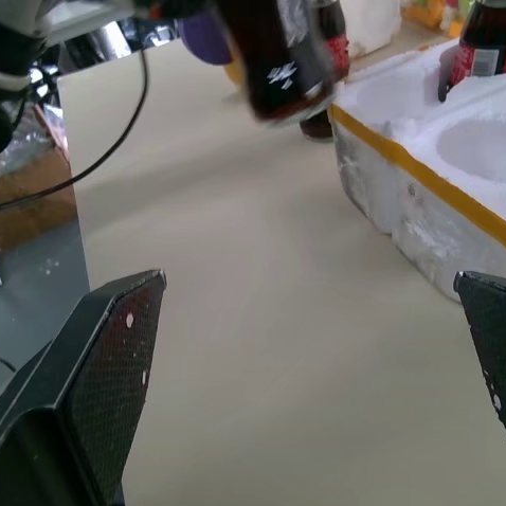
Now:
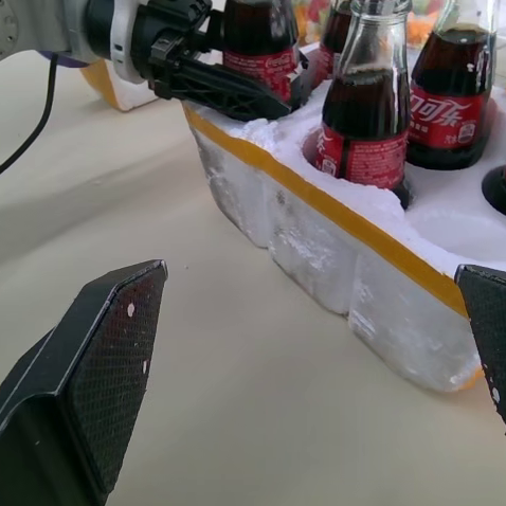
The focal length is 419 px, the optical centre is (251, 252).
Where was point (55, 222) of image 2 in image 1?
[200, 199]
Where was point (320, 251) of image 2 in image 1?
[445, 241]
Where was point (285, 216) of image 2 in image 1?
[414, 206]
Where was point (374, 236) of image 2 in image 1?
[503, 231]
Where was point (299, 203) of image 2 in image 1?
[429, 196]
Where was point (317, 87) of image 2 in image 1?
[456, 84]
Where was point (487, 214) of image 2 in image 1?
out of view
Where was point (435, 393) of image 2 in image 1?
out of view
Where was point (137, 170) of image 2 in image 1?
[269, 156]
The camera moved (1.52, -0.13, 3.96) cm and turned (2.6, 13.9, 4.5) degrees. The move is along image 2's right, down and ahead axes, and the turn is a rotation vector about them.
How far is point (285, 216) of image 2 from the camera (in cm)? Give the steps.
Match in image 1: (414, 206)
Lens distortion: small
Without the rotation = (414, 206) rotated by (-2.6, -13.9, -4.5) degrees = (302, 219)
Shift in x = 302 − 285 = 17 px
Pixels from centre = 302 − 251 = 51 px
Depth = (focal length × move right − pixels from centre × move ahead) ÷ shift = (419 × 1.52 − 51 × 3.96) ÷ 17 = (636.88 − 201.96) ÷ 17 = 434.92 ÷ 17 = 25.6 cm
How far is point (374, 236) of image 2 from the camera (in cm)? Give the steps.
Match in image 1: (503, 231)
Lens distortion: small
Without the rotation = (503, 231) rotated by (-2.6, -13.9, -4.5) degrees = (378, 237)
Shift in x = 378 − 374 = 4 px, too small to triangulate
Estimated depth ≈ 18.8 cm
